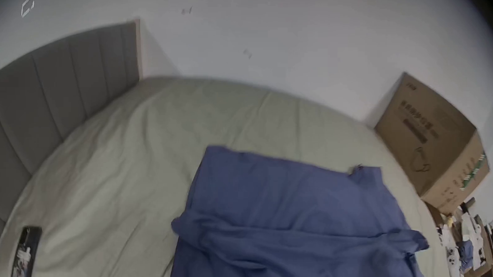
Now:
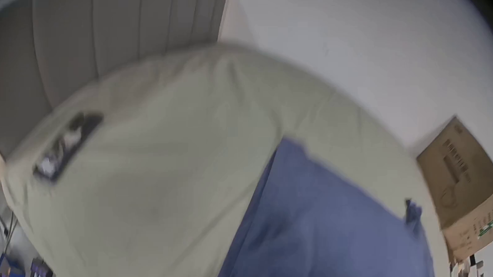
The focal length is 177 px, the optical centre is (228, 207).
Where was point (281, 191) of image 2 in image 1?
[198, 272]
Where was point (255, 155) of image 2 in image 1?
[168, 236]
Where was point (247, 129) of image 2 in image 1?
[158, 203]
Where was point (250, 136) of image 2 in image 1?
[162, 213]
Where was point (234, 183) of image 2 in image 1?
out of view
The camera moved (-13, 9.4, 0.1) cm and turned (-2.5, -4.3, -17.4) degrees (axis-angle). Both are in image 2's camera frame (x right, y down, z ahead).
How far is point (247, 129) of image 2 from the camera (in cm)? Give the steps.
Match in image 1: (158, 203)
Lens distortion: too large to triangulate
Estimated depth ≈ 31.2 cm
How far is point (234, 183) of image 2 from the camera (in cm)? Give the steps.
Match in image 1: out of view, so can't triangulate
Estimated depth ≈ 24.7 cm
